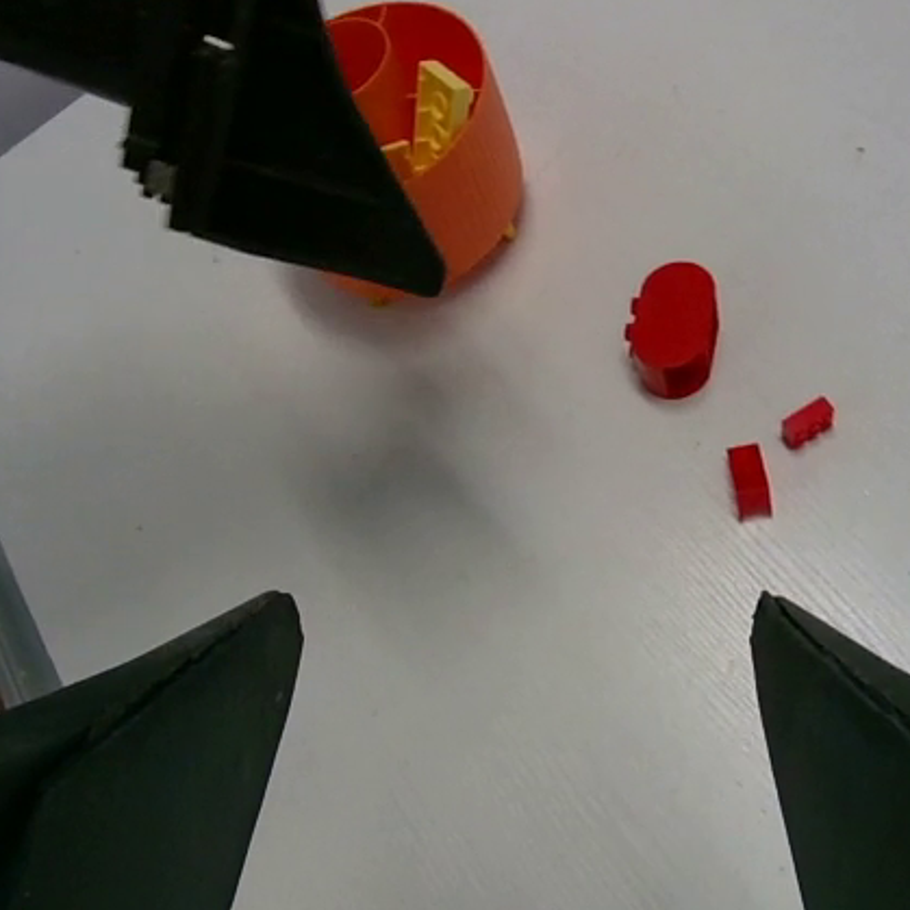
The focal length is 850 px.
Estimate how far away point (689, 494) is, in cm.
42.0
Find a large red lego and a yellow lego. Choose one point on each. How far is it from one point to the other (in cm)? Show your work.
Large red lego: pixel (674, 326), depth ≈ 42.2 cm
Yellow lego: pixel (441, 94), depth ≈ 41.9 cm
Offset in the image plane ≈ 16.3 cm
Depth offset = 42.2 − 41.9 = 0.3 cm
Straight-line distance = √(offset in the image plane² + depth offset²) = √(16.3² + 0.3²) = 16.3 cm
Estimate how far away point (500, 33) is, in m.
0.586
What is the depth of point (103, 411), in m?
0.536
